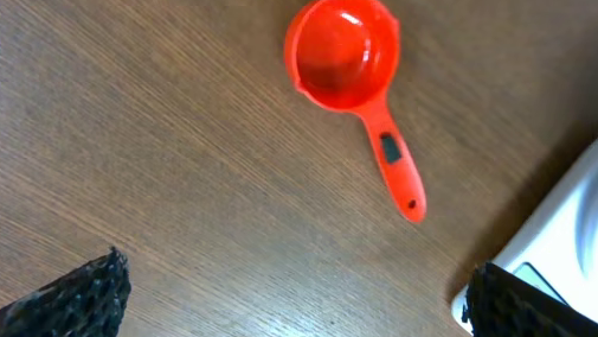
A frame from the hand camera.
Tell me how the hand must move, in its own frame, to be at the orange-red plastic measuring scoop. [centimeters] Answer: right by 2.1 centimeters, up by 3.3 centimeters, forward by 14.3 centimeters
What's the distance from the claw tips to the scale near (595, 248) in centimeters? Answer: 24.9 centimeters
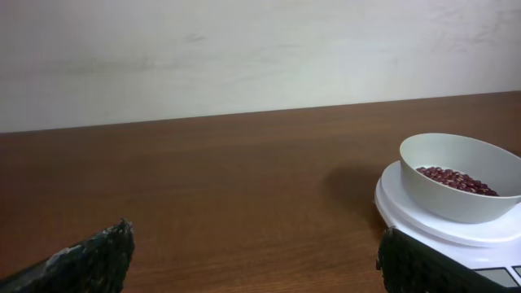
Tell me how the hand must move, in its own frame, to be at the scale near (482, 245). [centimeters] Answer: right by 21.5 centimeters, down by 12.5 centimeters, forward by 11.6 centimeters
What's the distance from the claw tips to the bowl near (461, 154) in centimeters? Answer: 33.5 centimeters
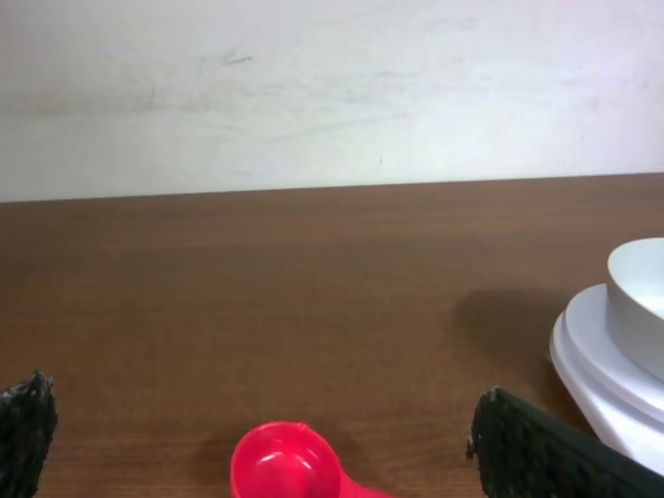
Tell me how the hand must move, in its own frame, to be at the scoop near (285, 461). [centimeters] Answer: right by 0.8 centimeters, down by 14.4 centimeters, forward by 10.2 centimeters
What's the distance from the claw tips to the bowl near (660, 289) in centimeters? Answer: 34.1 centimeters
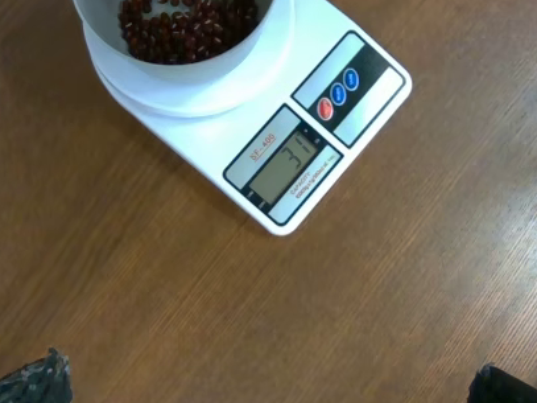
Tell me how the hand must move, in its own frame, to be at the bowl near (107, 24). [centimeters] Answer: left by 10.4 centimeters, up by 7.3 centimeters, forward by 22.1 centimeters
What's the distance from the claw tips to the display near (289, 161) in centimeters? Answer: 21.9 centimeters
